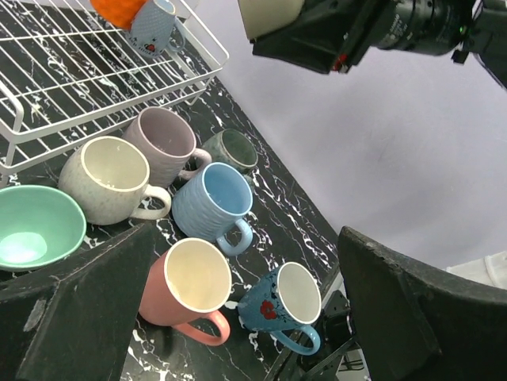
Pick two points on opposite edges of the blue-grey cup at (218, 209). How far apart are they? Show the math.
Actual span: about 12.4 cm
Edge pixels: (189, 180), (250, 242)
Apparent span = sqrt((250 - 189)^2 + (242 - 180)^2) = 87 px
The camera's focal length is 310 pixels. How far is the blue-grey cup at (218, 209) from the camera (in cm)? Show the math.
Depth = focal length * actual span / apparent span = 310 * 12.4 / 87 = 44.2 cm
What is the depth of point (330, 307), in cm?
57.5
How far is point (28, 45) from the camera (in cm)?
47.0
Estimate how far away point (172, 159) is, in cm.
42.0
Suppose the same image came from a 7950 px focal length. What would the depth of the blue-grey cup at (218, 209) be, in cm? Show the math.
Depth = focal length * actual span / apparent span = 7950 * 12.4 / 87 = 1133.1 cm
